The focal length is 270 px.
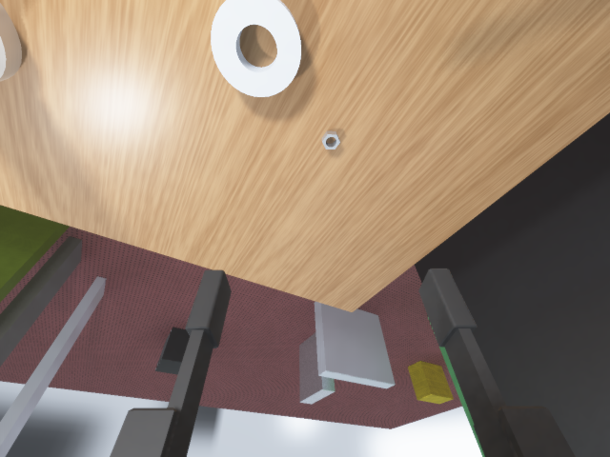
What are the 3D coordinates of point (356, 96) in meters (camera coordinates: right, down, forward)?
(0.049, -0.124, 0.255)

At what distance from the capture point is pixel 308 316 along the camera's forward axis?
7.487 feet

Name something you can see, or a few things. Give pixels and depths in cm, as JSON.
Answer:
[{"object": "nut", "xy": [332, 145], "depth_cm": 28.2}]

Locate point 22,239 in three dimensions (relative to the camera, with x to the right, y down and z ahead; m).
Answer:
(-1.180, 0.046, 1.137)

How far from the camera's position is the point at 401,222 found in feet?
1.193

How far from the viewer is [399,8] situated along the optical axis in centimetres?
21.2

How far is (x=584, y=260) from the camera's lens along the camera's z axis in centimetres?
46.7

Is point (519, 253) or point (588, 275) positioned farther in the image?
point (519, 253)

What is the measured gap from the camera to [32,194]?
1.047ft

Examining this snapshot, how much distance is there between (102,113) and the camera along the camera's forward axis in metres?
0.260

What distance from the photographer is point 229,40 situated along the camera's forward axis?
8.16 inches

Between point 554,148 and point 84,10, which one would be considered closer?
point 84,10

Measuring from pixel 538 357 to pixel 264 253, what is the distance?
1.667 ft

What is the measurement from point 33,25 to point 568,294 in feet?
2.508

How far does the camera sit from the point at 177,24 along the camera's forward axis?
215 millimetres

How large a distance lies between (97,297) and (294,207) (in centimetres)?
211.2

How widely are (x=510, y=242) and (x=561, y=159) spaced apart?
0.629 ft

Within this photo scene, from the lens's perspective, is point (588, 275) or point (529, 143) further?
point (588, 275)
